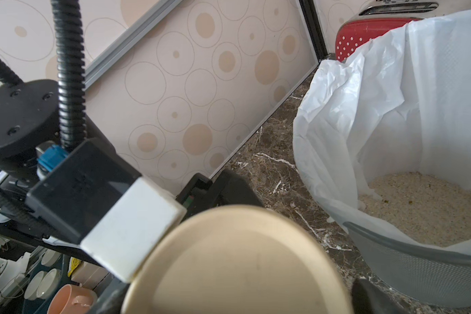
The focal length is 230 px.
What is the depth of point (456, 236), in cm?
34.4
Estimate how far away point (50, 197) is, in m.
0.078
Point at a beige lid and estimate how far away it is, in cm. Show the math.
Position in the image: (237, 296)
Edge pixels: (130, 286), (344, 286)
Apparent span = 344 - 130 = 214 px
True span ≈ 7.1 cm
Distance = focal length × true span / apparent span = 230 × 7.1 / 214 = 7.6 cm
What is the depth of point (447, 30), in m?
0.258
